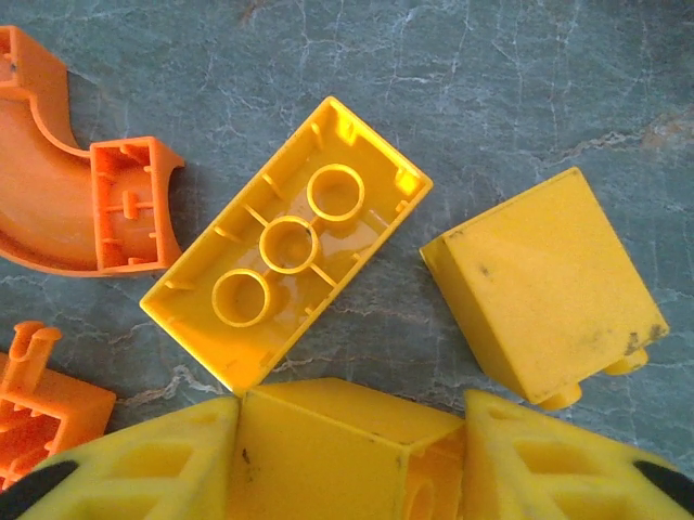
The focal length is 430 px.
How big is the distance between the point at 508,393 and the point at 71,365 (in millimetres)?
119

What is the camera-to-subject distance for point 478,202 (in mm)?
117

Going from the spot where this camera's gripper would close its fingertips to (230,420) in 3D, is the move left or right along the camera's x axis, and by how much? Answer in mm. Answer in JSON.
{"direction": "left", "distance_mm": 23}

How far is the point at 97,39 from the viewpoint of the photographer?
122mm

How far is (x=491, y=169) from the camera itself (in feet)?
0.387

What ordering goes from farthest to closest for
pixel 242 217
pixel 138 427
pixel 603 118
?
1. pixel 603 118
2. pixel 242 217
3. pixel 138 427

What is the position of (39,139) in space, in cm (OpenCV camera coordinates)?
(-8.1, -3.1, 10.9)

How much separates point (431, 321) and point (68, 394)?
9.1 cm

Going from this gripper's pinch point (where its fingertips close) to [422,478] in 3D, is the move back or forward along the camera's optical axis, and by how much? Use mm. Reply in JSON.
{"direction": "back", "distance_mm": 17}

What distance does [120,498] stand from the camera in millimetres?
58

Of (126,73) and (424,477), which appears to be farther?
(126,73)

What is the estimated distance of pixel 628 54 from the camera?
0.395 ft

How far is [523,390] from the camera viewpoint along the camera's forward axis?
8.3 cm

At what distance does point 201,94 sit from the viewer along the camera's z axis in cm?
12.0

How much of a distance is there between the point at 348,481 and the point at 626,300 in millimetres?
64

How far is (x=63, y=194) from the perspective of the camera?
0.346ft

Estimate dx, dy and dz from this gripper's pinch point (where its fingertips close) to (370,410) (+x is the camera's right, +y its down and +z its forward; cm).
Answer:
(0.4, -0.3, -0.4)

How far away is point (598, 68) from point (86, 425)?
0.163 meters

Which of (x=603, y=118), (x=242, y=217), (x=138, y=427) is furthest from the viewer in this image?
(x=603, y=118)

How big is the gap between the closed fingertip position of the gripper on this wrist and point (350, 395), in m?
0.006

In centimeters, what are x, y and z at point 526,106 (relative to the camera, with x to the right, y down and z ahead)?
(5.0, -4.3, 11.9)

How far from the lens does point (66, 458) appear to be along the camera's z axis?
0.213 feet

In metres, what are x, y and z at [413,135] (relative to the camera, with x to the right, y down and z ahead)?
(0.017, -0.034, 0.119)

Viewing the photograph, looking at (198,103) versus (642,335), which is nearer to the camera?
(642,335)

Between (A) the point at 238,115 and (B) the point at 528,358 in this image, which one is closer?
(B) the point at 528,358

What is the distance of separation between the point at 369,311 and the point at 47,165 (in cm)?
9.2

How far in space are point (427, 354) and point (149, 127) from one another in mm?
101
